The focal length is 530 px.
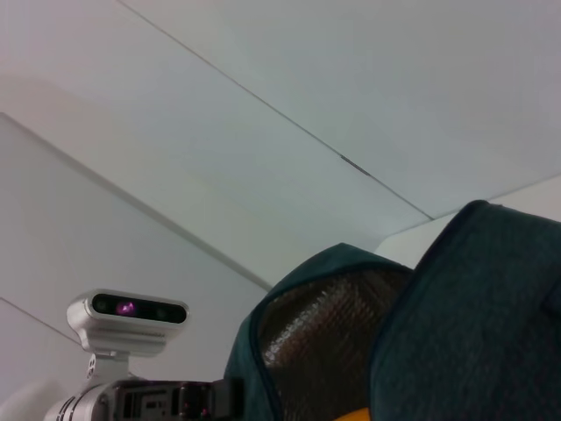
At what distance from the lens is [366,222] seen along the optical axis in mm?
771

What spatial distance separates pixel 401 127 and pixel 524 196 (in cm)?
14.1

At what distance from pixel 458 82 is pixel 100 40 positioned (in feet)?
1.527

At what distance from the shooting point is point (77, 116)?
990 millimetres

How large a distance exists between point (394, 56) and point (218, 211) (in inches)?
25.84

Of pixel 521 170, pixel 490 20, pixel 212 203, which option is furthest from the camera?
pixel 212 203

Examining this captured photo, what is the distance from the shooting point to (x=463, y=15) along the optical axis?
398 mm

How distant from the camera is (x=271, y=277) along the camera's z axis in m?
1.299

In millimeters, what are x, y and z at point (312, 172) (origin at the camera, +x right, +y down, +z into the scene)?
(35, -54, 719)

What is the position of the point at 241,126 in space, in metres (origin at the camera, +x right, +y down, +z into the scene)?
(-0.060, -0.114, 0.704)

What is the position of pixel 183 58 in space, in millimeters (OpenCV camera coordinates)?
(-121, -181, 628)

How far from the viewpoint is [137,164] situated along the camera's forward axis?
3.482 feet

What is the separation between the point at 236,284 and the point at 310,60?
35.96 inches

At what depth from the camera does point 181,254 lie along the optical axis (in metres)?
1.332

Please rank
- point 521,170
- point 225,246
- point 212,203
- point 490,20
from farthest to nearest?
point 225,246, point 212,203, point 521,170, point 490,20

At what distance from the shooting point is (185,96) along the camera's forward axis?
70.9 cm

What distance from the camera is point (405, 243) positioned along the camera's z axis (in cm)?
73.4

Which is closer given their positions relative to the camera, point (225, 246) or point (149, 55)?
point (149, 55)

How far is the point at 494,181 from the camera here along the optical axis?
551mm

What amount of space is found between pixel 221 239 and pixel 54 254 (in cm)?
40.0

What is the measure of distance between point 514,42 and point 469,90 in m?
0.067

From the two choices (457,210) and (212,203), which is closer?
(457,210)

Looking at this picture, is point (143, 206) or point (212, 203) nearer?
point (212, 203)
